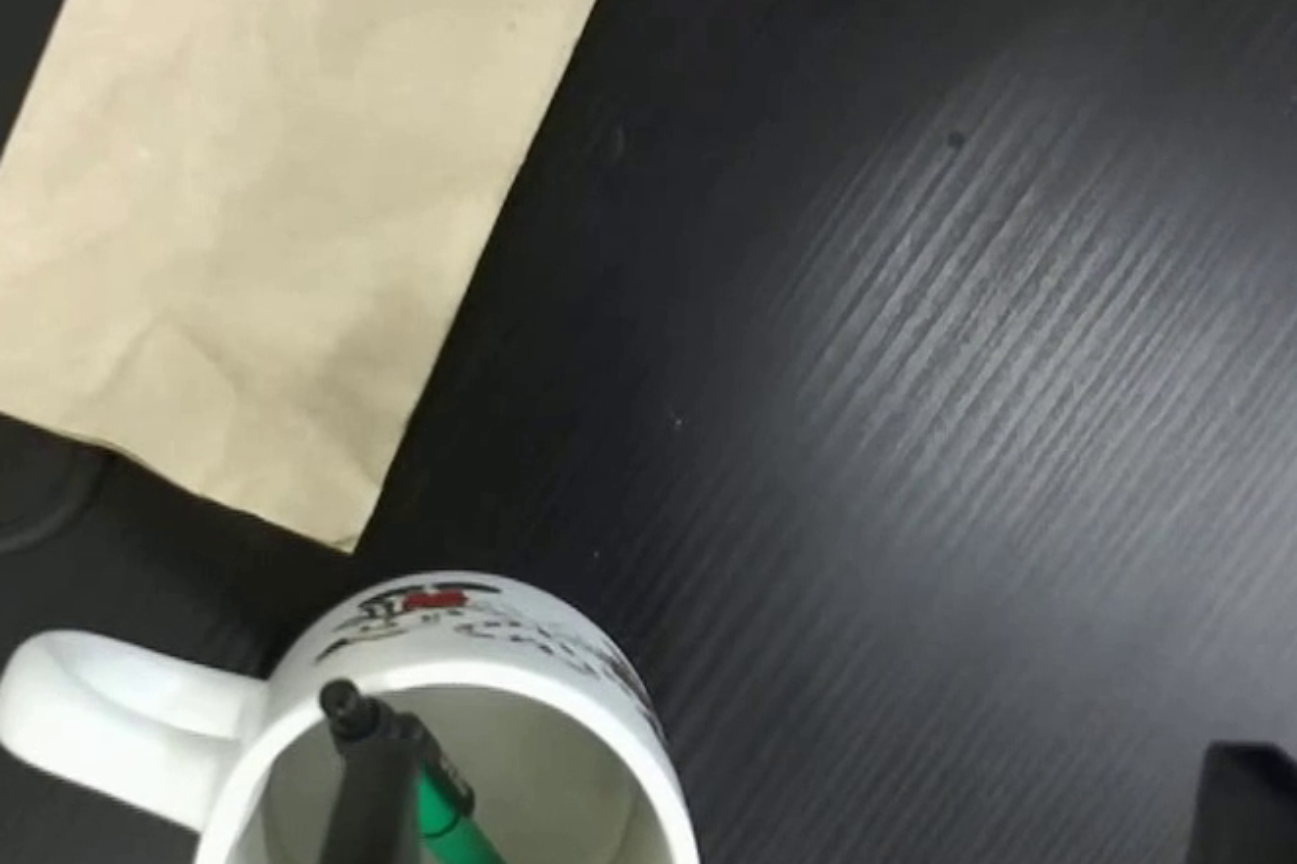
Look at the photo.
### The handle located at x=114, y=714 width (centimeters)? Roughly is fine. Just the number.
5

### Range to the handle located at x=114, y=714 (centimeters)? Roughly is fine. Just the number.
25

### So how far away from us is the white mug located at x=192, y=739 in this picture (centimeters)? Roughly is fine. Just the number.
25

